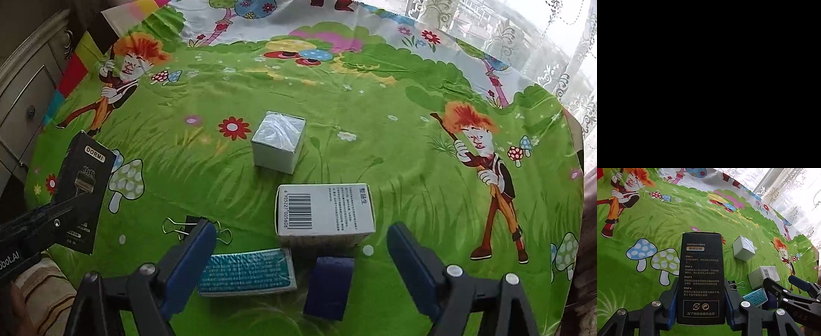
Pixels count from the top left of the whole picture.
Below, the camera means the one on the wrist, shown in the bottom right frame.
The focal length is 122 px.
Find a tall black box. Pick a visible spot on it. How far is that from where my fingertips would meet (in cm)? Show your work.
Where the fingertips would meet: at (699, 280), depth ≈ 13.1 cm
Tall black box: at (701, 278), depth ≈ 9.7 cm
Forward = object depth − fingertip depth = 9.7 − 13.1 = -3.4 cm
Right of the fingertips ≈ 0.1 cm
Down from the fingertips ≈ -1.1 cm
Distance = √(forward² + right² + down²) = √((-3.4)² + 0.1² + (-1.1)²) = 3.6 cm
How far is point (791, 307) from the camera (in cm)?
10.0
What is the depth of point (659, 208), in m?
0.267
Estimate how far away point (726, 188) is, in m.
0.485
